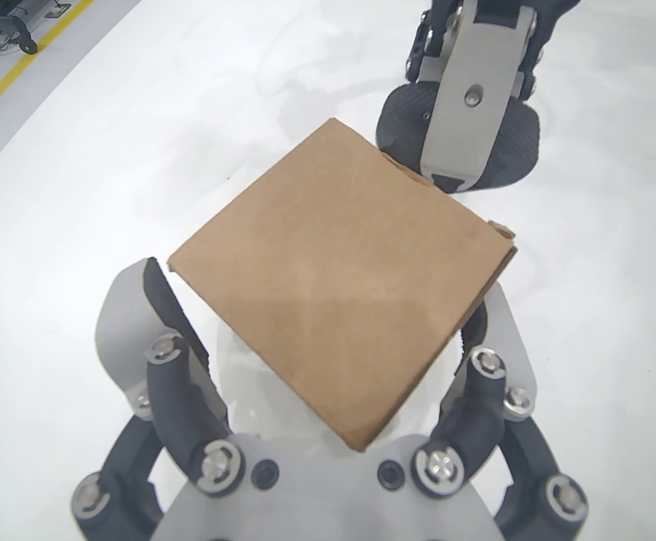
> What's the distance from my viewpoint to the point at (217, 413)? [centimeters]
Close to 7.7 centimeters.
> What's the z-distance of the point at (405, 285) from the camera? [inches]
It's 3.5 inches away.
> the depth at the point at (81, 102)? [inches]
The camera is 9.0 inches from the point at (81, 102).
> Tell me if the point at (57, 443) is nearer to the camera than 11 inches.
Yes
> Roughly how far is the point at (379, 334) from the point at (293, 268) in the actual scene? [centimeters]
I'd say 3.2 centimeters.
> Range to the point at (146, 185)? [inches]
I'd say 7.8 inches.
